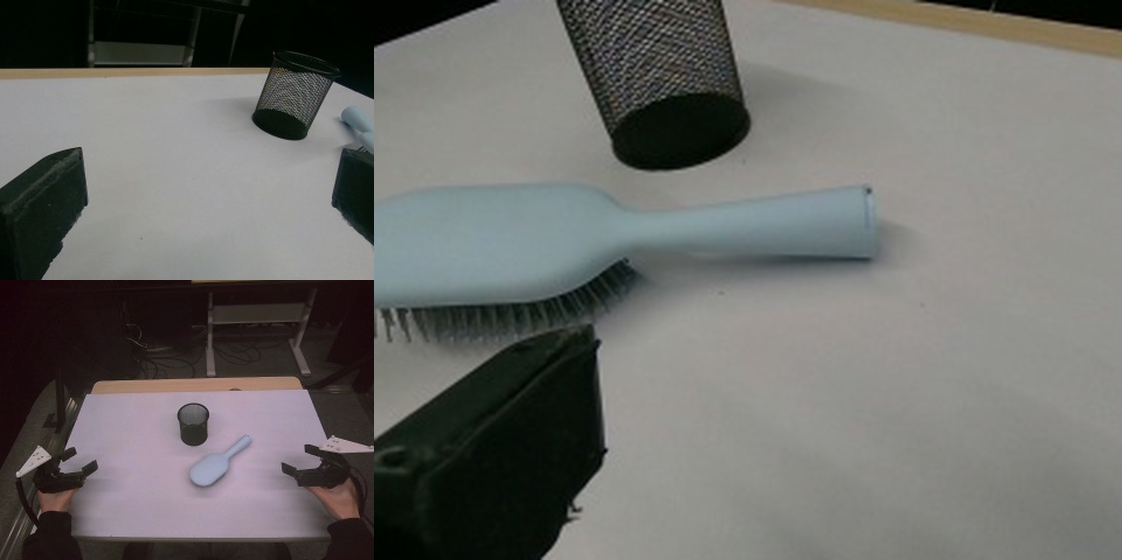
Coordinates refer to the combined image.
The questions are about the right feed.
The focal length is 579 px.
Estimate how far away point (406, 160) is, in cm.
36.8
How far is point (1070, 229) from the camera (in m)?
0.250
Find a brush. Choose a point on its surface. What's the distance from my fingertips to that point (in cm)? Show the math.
Where the fingertips would meet: at (869, 333), depth ≈ 11.2 cm
Brush: at (526, 243), depth ≈ 22.2 cm
Ahead = object depth − fingertip depth = 22.2 − 11.2 = 11.0 cm
Right of the fingertips ≈ -12.4 cm
Down from the fingertips ≈ -2.8 cm
Straight-line distance = √(ahead² + right² + down²) = √(11.0² + (-12.4)² + (-2.8)²) = 16.8 cm
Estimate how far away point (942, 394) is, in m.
0.199
